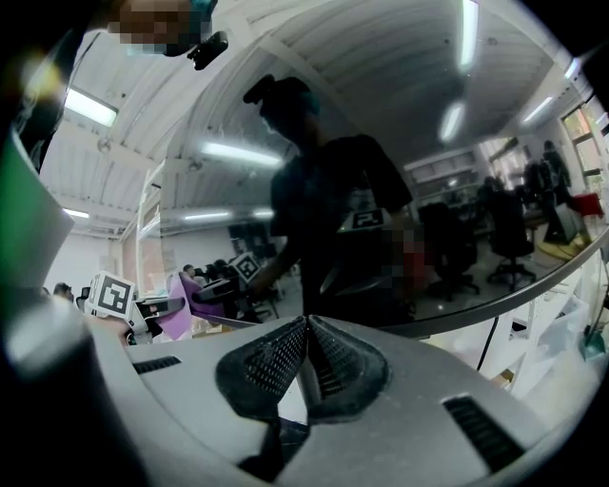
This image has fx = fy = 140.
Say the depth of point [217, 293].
330mm
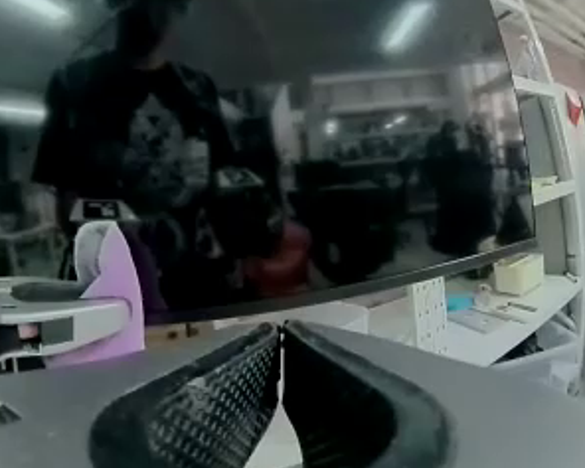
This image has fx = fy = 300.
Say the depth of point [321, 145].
265mm
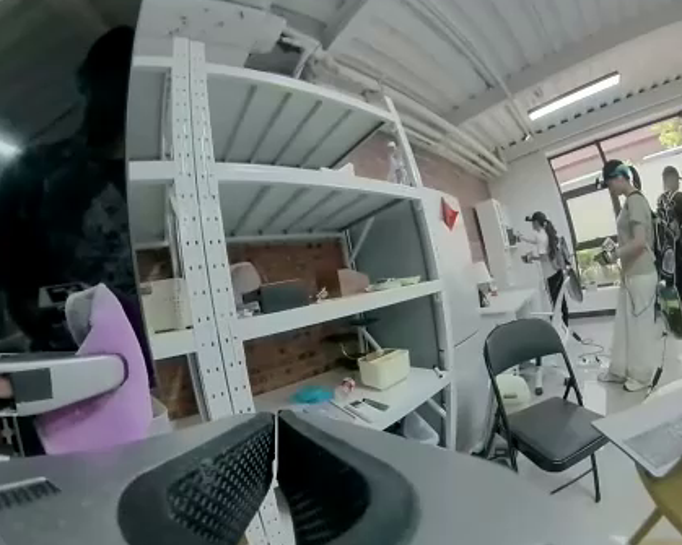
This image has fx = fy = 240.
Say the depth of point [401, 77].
2108mm
